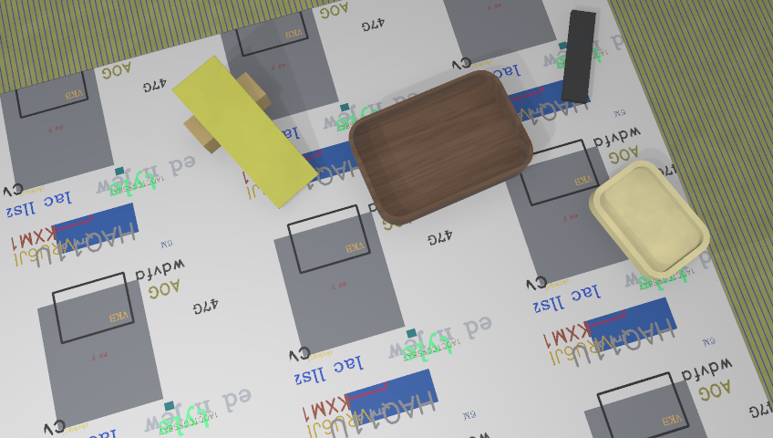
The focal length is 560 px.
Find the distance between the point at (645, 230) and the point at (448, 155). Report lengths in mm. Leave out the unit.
232
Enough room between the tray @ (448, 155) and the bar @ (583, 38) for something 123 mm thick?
No.
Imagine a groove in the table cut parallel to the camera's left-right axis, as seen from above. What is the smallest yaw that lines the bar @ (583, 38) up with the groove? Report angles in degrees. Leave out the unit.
81
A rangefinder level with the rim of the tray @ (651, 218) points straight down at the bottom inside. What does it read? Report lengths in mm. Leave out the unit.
8
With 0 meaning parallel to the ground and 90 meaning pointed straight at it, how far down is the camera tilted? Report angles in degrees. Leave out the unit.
80
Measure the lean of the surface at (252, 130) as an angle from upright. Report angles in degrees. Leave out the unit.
74
